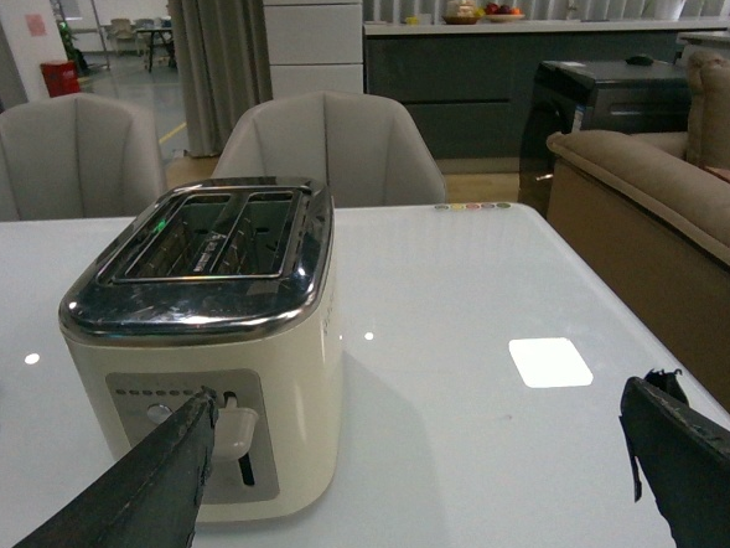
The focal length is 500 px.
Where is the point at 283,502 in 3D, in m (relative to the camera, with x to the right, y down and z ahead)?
(-0.053, 0.149, 0.317)

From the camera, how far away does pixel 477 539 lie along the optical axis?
0.35 metres

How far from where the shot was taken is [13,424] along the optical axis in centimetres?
44.5

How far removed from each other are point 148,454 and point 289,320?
18.6 cm

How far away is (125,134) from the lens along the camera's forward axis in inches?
39.68

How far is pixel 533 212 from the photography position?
0.85 metres

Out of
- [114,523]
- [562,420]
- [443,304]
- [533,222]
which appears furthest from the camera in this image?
[533,222]

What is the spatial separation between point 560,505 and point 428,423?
0.12 metres

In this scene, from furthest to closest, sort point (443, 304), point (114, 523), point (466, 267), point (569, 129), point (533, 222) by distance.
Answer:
1. point (569, 129)
2. point (533, 222)
3. point (466, 267)
4. point (443, 304)
5. point (114, 523)

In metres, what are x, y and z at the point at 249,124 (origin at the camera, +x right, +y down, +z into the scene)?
(-0.237, -0.307, 1.016)

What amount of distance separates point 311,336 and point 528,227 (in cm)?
61.1

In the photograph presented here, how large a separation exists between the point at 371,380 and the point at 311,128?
0.70m

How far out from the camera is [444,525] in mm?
356

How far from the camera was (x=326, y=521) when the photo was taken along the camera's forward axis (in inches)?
14.11

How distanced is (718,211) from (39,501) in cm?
124.9

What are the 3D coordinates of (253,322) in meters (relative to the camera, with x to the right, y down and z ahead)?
(-0.058, 0.025, 0.253)

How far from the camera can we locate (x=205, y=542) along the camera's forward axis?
34.3 cm

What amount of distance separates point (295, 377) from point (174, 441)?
0.659ft

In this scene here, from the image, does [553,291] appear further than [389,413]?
Yes

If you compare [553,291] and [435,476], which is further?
[553,291]

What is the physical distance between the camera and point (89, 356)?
0.26 m

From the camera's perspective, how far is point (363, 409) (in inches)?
18.01

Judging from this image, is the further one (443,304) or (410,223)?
(410,223)
